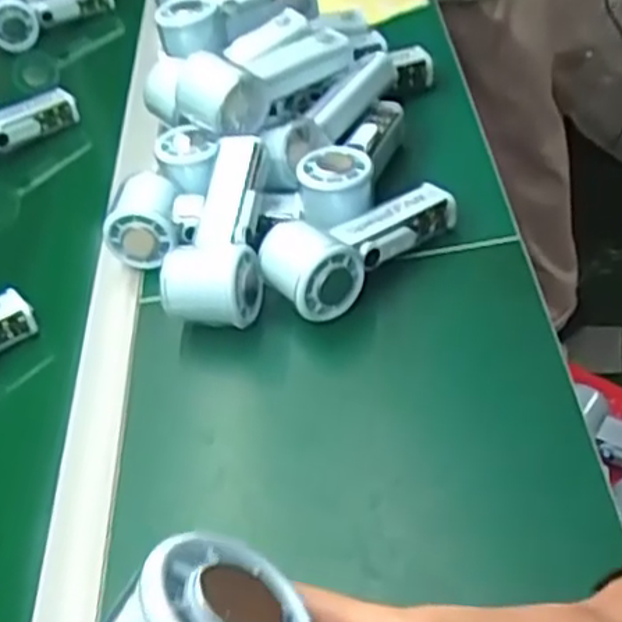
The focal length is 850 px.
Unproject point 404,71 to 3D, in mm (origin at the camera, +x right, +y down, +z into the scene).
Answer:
(86, -220, 806)

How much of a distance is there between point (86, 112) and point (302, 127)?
0.662 meters

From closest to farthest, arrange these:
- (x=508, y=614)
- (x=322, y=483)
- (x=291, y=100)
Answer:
(x=508, y=614)
(x=322, y=483)
(x=291, y=100)

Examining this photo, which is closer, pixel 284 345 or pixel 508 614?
pixel 508 614

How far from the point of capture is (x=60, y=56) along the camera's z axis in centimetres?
119.7

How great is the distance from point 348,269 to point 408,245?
6.7cm

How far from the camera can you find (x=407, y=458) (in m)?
0.524

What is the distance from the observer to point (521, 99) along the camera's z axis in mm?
1288

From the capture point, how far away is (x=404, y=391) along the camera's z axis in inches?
22.21

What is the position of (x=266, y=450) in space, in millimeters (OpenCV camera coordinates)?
(-29, 90, 539)

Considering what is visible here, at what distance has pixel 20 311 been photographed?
667 mm

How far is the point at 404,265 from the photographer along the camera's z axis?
2.101ft

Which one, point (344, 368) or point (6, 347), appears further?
point (6, 347)

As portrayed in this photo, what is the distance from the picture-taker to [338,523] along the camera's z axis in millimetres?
496

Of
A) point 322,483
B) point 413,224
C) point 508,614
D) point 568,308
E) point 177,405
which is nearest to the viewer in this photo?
point 508,614

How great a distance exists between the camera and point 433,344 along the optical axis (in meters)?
0.592

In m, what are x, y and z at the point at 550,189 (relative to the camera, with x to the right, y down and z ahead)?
(0.386, -0.194, 1.387)

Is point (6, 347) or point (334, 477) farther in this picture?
point (6, 347)

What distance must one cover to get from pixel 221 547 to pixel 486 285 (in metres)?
0.407

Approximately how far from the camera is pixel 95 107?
125.3 centimetres

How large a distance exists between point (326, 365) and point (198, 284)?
11.2 centimetres

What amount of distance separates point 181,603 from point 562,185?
1279mm

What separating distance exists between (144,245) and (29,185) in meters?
0.286
